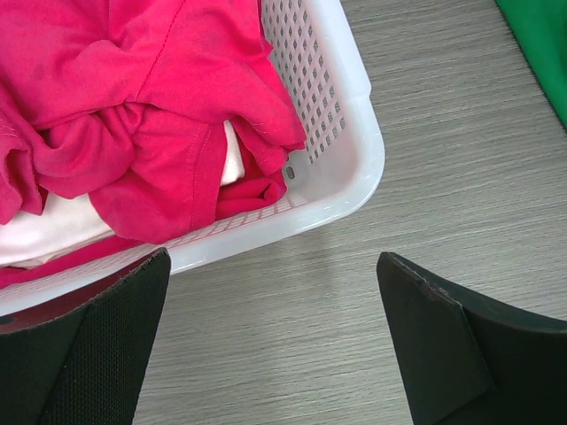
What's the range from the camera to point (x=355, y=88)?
190 mm

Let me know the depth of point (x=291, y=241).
294 mm

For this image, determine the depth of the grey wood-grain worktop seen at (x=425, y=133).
297 mm

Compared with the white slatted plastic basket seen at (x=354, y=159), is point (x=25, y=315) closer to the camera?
yes

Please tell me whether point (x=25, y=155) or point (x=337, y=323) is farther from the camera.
point (x=337, y=323)

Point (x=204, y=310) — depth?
291 mm

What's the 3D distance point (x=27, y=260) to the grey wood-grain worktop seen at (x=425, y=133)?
327 mm

